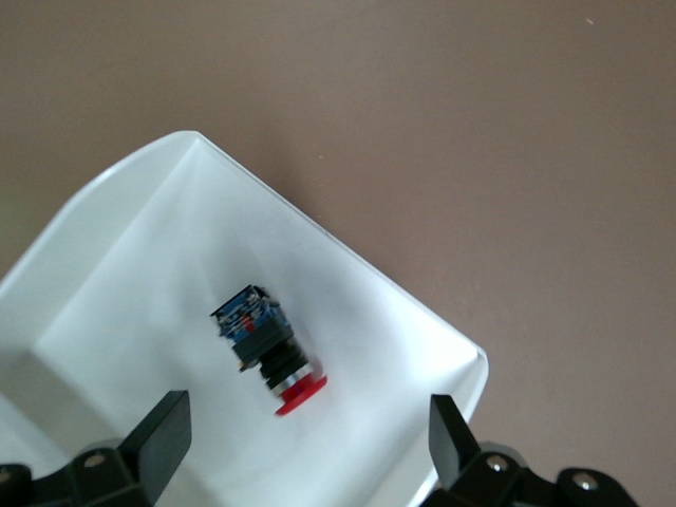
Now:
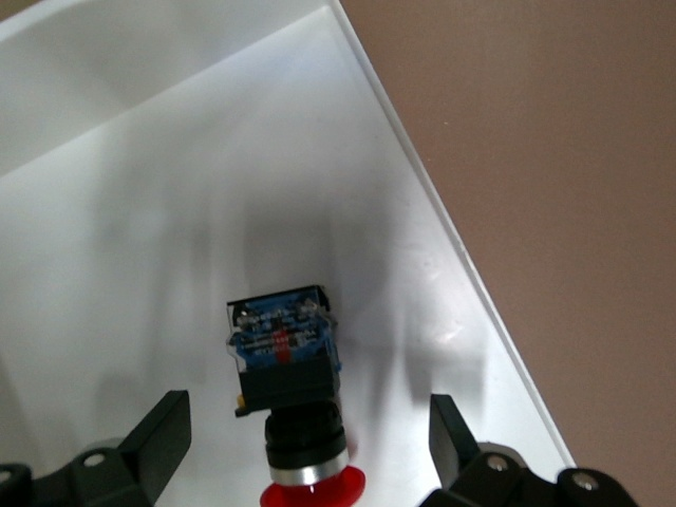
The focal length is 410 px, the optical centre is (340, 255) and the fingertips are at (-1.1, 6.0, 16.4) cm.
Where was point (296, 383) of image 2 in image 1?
[263, 338]
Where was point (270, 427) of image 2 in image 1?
[262, 369]
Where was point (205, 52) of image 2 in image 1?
[137, 200]
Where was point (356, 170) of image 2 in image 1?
[252, 217]
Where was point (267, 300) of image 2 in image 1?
[230, 303]
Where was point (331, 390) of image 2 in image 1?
[282, 333]
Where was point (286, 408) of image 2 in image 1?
[264, 353]
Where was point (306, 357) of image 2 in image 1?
[261, 322]
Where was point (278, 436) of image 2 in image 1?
[267, 371]
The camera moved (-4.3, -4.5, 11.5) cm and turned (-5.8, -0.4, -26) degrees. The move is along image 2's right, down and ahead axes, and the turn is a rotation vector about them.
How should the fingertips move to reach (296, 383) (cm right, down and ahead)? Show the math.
In image 1: (263, 338)
Lens distortion: small
Corrected for the turn = (263, 338) rotated by (5.8, 0.4, 26) degrees = (248, 256)
Parallax in y = 256 - 383 = -127 px
Pixels from centre = 256 - 255 = 1 px
Depth = (focal length · move down - pixels from centre · move ahead) / parallax = (410 · (-4.5) - 1 · 11.5) / (-127) = (-1845 - 11.5) / (-127) = -1856.5 / (-127) = 14.6 cm
Right of the camera = (x - centre x) · depth / focal length = (296 - 340) · 14.6 / 410 = -1.6 cm
Down from the camera = (y - centre y) · depth / focal length = (383 - 255) · 14.6 / 410 = 4.6 cm
Offset = (right, down, depth) - fingertips = (-1.6, 4.6, 14.6) - (-1.1, 6.0, 16.4) = (-0.5, -1.4, -1.8) cm
Between the fingers? maybe
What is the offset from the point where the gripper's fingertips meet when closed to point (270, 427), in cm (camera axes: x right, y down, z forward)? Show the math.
In image 1: (262, 369)
Lens distortion: small
Corrected for the turn = (262, 369) rotated by (5.8, 0.4, 26) degrees = (234, 283)
Parallax in y = 283 - 427 = -144 px
Pixels from centre = 283 - 255 = 28 px
Depth = (focal length · move down - pixels from centre · move ahead) / parallax = (410 · (-4.5) - 28 · 11.5) / (-144) = (-1845 - 322) / (-144) = -2167 / (-144) = 15.0 cm
Right of the camera = (x - centre x) · depth / focal length = (270 - 340) · 15.0 / 410 = -2.6 cm
Down from the camera = (y - centre y) · depth / focal length = (427 - 255) · 15.0 / 410 = 6.3 cm
Offset = (right, down, depth) - fingertips = (-2.6, 6.3, 15.0) - (-1.1, 6.0, 16.4) = (-1.5, 0.3, -1.4) cm
Between the fingers? yes
